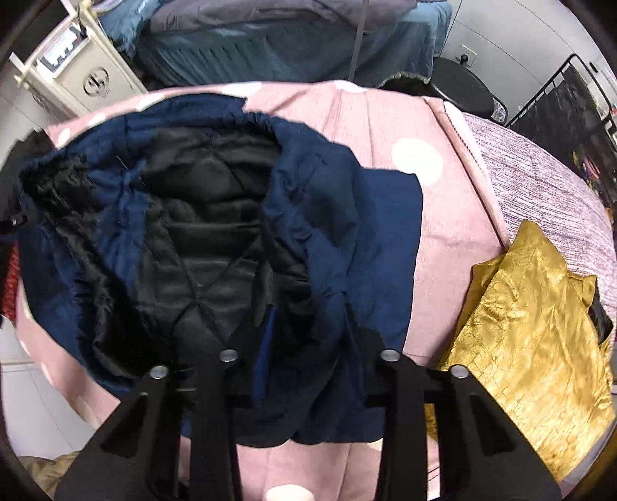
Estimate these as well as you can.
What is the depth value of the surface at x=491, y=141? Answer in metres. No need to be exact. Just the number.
0.25
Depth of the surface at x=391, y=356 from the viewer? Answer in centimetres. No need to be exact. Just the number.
7
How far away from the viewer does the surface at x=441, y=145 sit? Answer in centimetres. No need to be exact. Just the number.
26
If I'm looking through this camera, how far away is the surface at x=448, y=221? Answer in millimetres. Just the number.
248
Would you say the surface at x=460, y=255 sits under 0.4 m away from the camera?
Yes.
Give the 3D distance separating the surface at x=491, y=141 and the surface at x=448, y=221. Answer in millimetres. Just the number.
167
